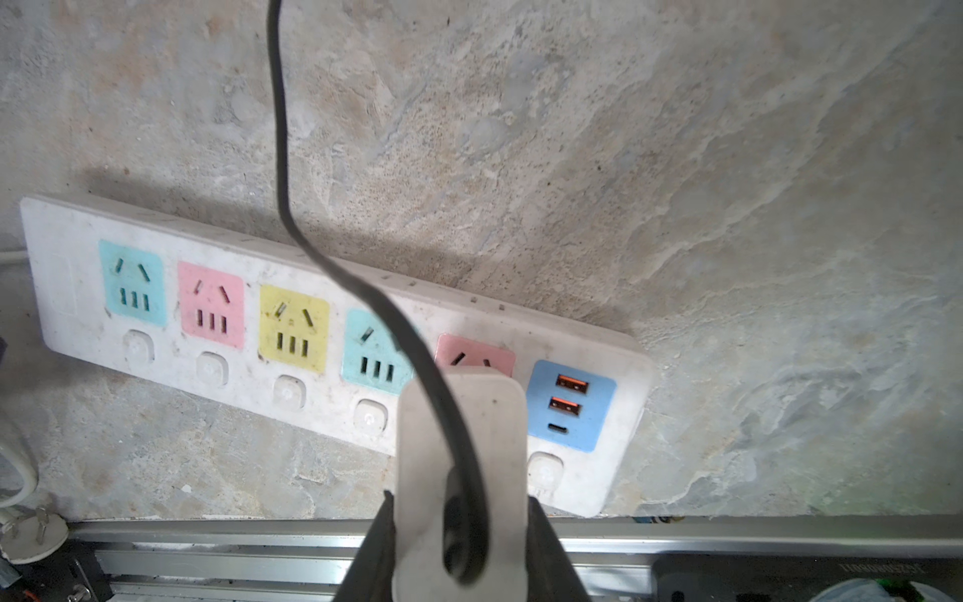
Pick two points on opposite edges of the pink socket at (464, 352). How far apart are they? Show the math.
True size ≈ 3.4 cm
Edges: (436, 349), (515, 360)
Size in pixels = √((515 - 436)² + (360 - 349)²) = 80 px
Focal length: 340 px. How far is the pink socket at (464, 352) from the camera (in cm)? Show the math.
Distance from the camera = focal length × true size / size in pixels = 340 × 3.4 / 80 = 14.4 cm
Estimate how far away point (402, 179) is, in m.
0.16
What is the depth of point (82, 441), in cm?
24.4
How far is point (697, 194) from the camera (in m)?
0.14
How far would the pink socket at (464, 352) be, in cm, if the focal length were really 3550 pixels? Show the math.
Distance from the camera = focal length × true size / size in pixels = 3550 × 3.4 / 80 = 150.9 cm
